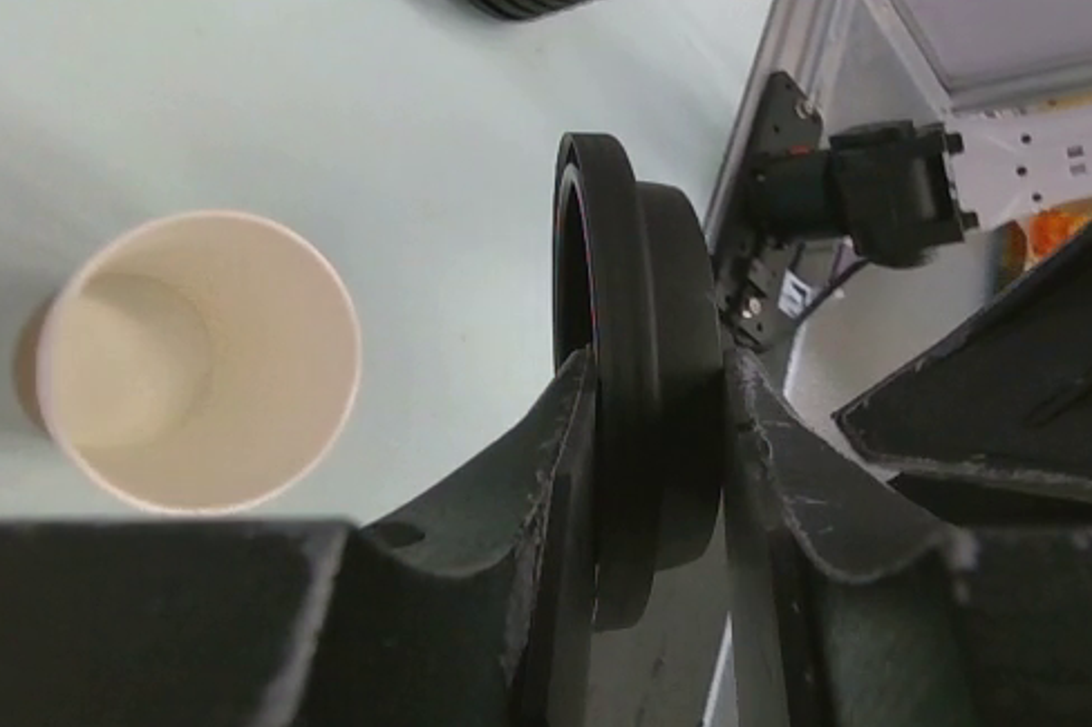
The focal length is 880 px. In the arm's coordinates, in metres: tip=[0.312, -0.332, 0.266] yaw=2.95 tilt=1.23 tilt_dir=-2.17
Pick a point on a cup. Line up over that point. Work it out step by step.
Cup: pixel (198, 352)
Going straight down, the gripper lands at: (147, 388)
Error right in the picture ≈ 0.017 m
Error up in the picture ≈ 0.013 m
Picture right, in the arm's axes = (cos(yaw), sin(yaw)) = (cos(2.95), sin(2.95)) = (-0.982, 0.190)
Picture up, in the arm's axes = (-sin(yaw), cos(yaw)) = (-0.190, -0.982)
Move = error right · picture right + error up · picture up = 0.017 · (-0.982, 0.190) + 0.013 · (-0.190, -0.982) = (-0.019, -0.010) m
Goal = tip + move = (0.312, -0.332) + (-0.019, -0.010) = (0.293, -0.342) m
Length of the move = √((-0.019)² + (-0.010)²) = 0.021 m
Lined up before moving (within 0.02 m)? 0.021 ≥ 0.02, so no
